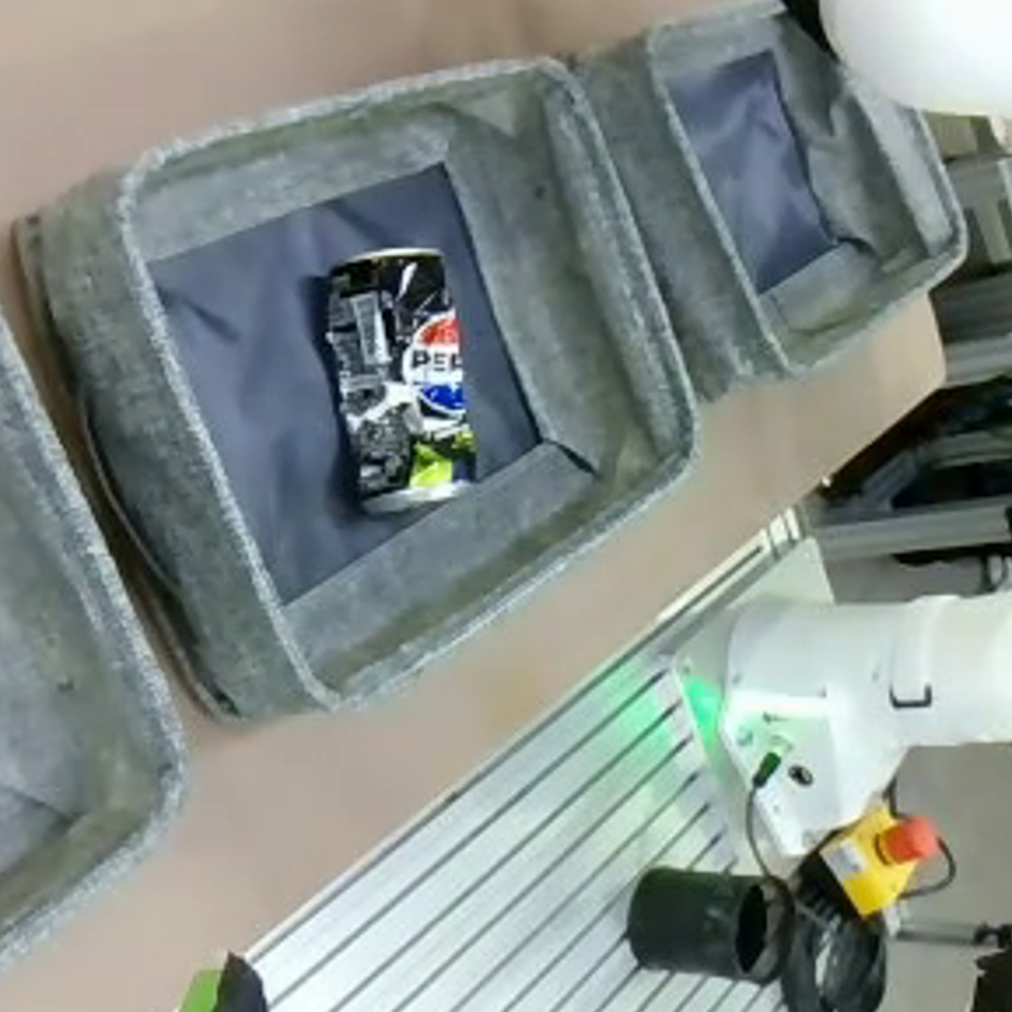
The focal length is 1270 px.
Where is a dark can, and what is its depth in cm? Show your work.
Pixel: (390, 316)
Endpoints: (379, 252), (424, 507)
Size in the image = √((424 - 379)² + (507 - 252)²) = 259 px
Real size ≈ 11.4 cm
Depth = focal length · real size / size in the image = 1270 · 11.4 / 259 = 55.9 cm
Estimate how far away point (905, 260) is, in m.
0.872
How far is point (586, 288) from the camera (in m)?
0.628
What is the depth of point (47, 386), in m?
0.459
